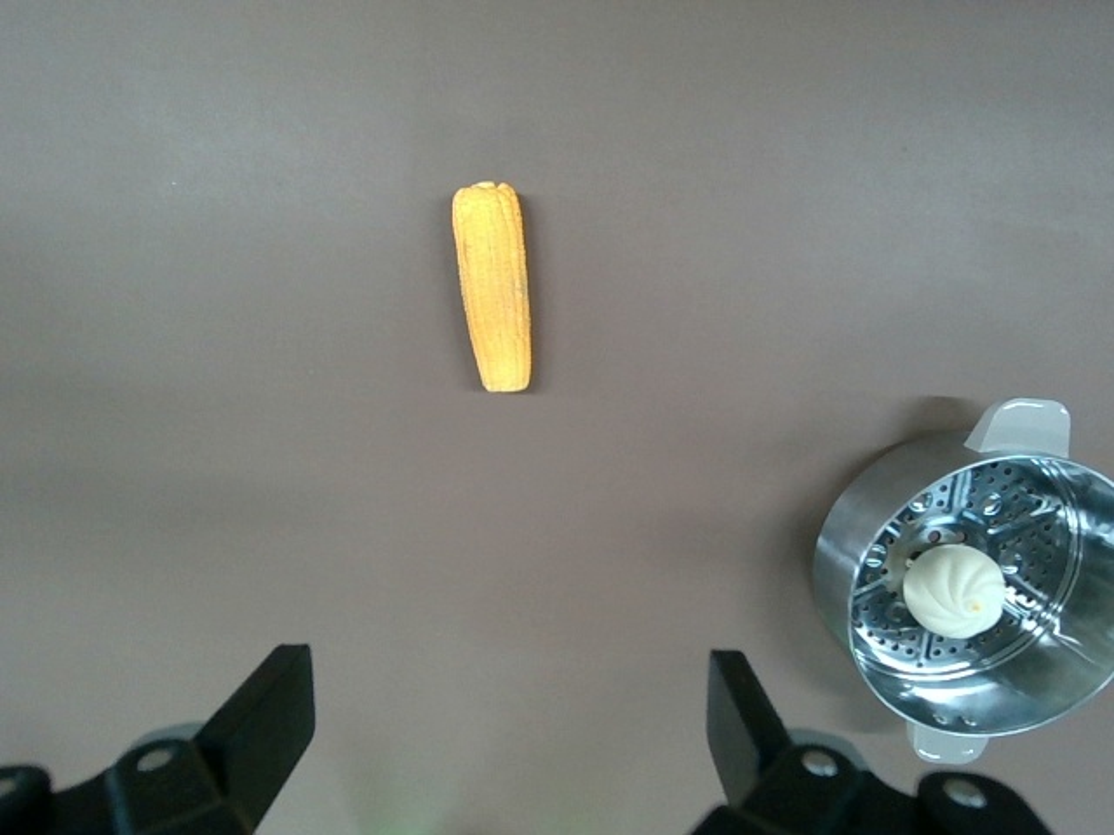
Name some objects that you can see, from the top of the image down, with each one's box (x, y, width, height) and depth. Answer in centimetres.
yellow corn cob: [453, 183, 78, 208]; 48.2 cm
metal strainer pot: [815, 400, 299, 364]; 57.3 cm
white garlic bulb: [903, 544, 103, 94]; 54.6 cm

